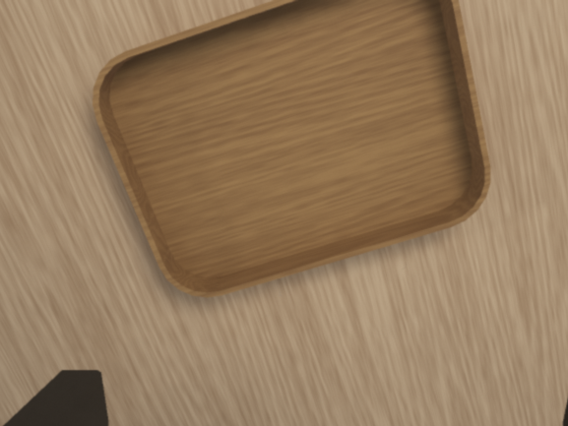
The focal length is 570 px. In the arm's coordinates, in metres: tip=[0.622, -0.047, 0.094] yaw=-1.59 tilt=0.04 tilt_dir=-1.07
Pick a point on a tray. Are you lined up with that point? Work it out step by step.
Tray: pixel (295, 137)
Going straight down, the gripper lands at: (295, 179)
Gap right in the image ≈ 0.000 m
Gap up in the image ≈ 0.020 m
Image right, in the arm's axes = (cos(yaw), sin(yaw)) = (cos(-1.59), sin(-1.59)) = (-0.019, -1.000)
Image up, in the arm's axes = (-sin(yaw), cos(yaw)) = (1.000, -0.019)
Move = gap right · image right + gap up · image up = 0.000 · (-0.019, -1.000) + 0.020 · (1.000, -0.019) = (0.020, 0.000) m
Target = tip + move = (0.622, -0.047) + (0.020, 0.000) = (0.642, -0.047) m
Distance to move = √(0.020² + 0.000²) = 0.02000 m
Lined up (within 0.02 m)? 0.02000 ≥ 0.02, so no
